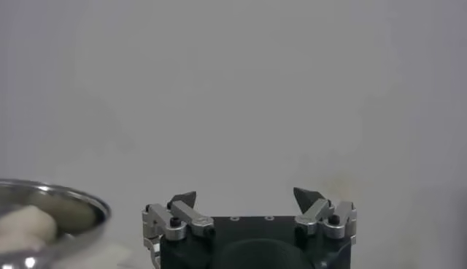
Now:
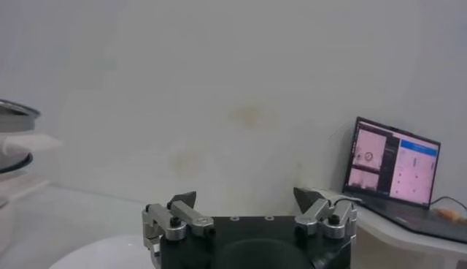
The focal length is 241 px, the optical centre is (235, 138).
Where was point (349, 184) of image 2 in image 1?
out of view
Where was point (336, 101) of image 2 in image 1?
[451, 152]
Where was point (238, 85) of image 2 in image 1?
[317, 144]
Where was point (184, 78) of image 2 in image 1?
[254, 142]
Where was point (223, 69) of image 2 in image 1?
[298, 127]
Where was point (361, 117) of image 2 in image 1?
out of view
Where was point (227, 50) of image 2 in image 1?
[300, 107]
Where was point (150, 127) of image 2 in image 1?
[220, 198]
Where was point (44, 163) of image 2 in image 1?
[117, 240]
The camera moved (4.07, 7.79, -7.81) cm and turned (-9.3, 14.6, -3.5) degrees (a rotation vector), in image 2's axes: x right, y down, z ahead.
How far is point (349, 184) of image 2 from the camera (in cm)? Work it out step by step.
Match in image 1: out of view, so can't triangulate
Depth by eye ≈ 75.7 cm
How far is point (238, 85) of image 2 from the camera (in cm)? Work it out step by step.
Match in image 1: (317, 144)
Lens distortion: small
With the camera's turn undone = (317, 144) rotated by (9.3, -14.6, 3.5) degrees = (254, 108)
Shift in y = 108 - 85 = 23 px
Pixels from centre = 108 - 138 = -30 px
Depth = (focal length · move down - pixels from centre · move ahead) / shift = (241 · 7.79 - (-30) · (-7.81)) / 23 = (1877.39 - 234.3) / 23 = 1643.09 / 23 = 71.4 cm
